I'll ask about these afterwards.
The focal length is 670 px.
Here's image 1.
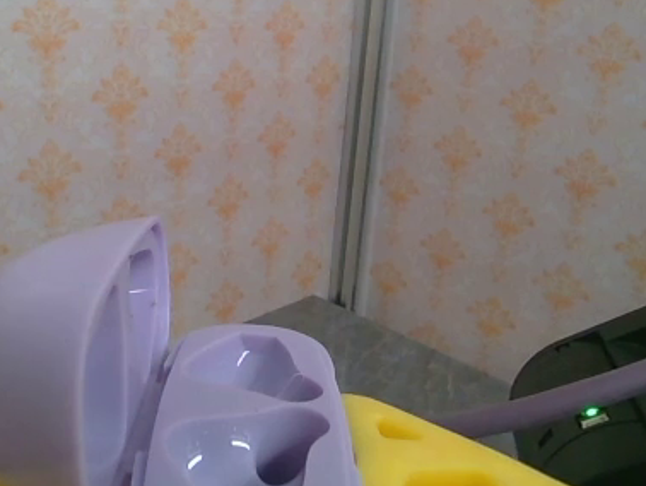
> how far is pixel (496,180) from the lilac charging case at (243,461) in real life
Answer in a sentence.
Measured in 3D, the distance from the lilac charging case at (243,461) to pixel (496,180) is 74.2 centimeters.
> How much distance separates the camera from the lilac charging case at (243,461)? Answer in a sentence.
The range from the camera to the lilac charging case at (243,461) is 6.7 centimeters.
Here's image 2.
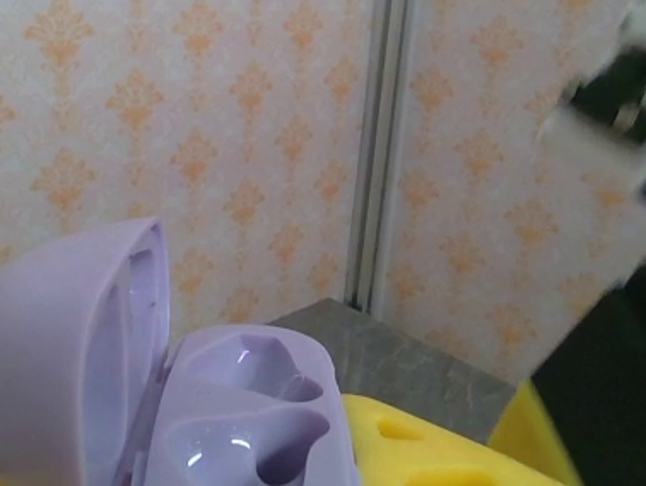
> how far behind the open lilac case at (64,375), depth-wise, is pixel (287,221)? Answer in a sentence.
In this image, pixel (287,221) is behind the open lilac case at (64,375) by roughly 73.9 centimeters.
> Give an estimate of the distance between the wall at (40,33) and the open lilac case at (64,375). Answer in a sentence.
The distance separating the wall at (40,33) and the open lilac case at (64,375) is roughly 51.2 centimeters.
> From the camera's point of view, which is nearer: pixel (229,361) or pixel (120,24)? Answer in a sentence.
Comparing pixel (229,361) with pixel (120,24), the nearer to the camera is pixel (229,361).
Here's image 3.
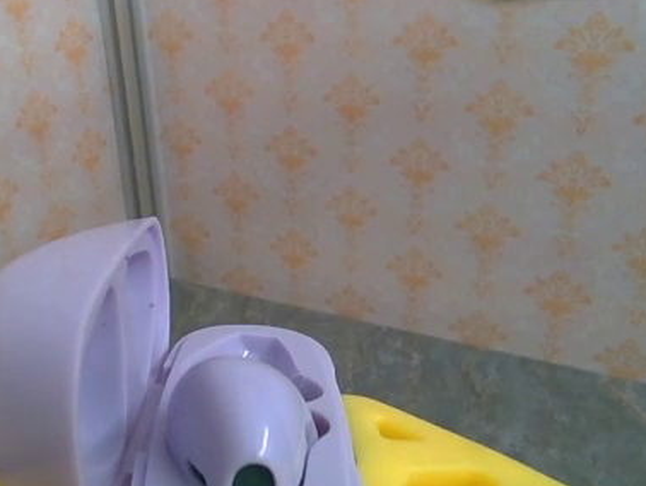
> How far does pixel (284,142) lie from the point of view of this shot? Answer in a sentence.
In this image, the depth of pixel (284,142) is roughly 73.8 centimeters.
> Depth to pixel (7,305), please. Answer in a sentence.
Pixel (7,305) has a depth from the camera of 5.5 centimeters.
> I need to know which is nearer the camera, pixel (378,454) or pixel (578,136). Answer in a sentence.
Checking pixel (378,454) against pixel (578,136), the one with less depth is pixel (378,454).
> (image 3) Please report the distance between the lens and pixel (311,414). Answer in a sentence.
Looking through the camera, pixel (311,414) is about 7.1 centimeters away.
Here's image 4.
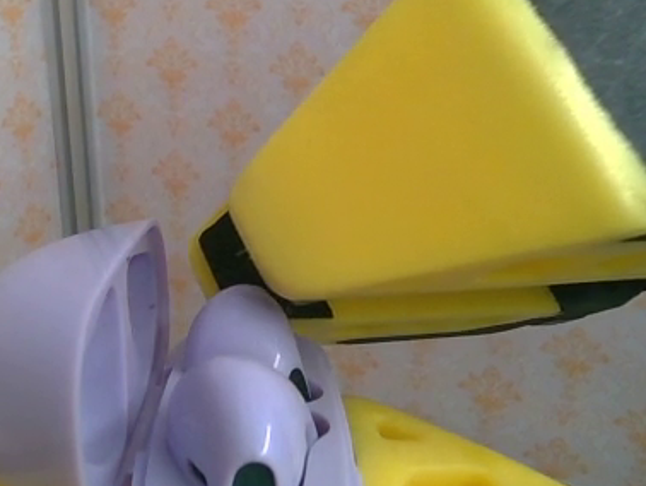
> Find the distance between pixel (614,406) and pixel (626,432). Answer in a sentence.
The vector from pixel (614,406) to pixel (626,432) has a length of 2.8 centimeters.
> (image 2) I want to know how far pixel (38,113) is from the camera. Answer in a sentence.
The estimated depth of pixel (38,113) from the camera is 50.9 centimeters.
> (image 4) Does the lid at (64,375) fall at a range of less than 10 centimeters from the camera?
Yes.
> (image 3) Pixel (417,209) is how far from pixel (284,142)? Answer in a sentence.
The 3D distance between pixel (284,142) and pixel (417,209) comes to 16.0 centimeters.
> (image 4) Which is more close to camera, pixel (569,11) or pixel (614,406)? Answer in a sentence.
Comparing pixel (569,11) with pixel (614,406), the nearer to the camera is pixel (569,11).
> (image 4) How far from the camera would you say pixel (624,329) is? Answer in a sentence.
The depth of pixel (624,329) is 65.2 centimeters.
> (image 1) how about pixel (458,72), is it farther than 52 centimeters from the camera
Yes.
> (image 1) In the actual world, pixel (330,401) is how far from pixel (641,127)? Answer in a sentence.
The 3D distance between pixel (330,401) and pixel (641,127) comes to 67.9 centimeters.
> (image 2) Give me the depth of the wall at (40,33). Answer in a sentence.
The estimated depth of the wall at (40,33) from the camera is 48.9 centimeters.
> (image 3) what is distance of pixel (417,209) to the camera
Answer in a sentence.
The distance between the camera and pixel (417,209) comes out to 71.9 centimeters.
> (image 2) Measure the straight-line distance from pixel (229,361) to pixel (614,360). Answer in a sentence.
The distance separating pixel (229,361) and pixel (614,360) is roughly 12.7 centimeters.
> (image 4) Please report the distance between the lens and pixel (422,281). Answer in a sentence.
The range from the camera to pixel (422,281) is 7.3 centimeters.
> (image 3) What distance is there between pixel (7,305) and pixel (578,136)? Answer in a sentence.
The Euclidean distance from pixel (7,305) to pixel (578,136) measures 63.8 centimeters.
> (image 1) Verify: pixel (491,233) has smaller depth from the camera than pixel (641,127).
No.
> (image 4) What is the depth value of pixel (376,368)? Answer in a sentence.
Looking through the camera, pixel (376,368) is about 74.9 centimeters away.
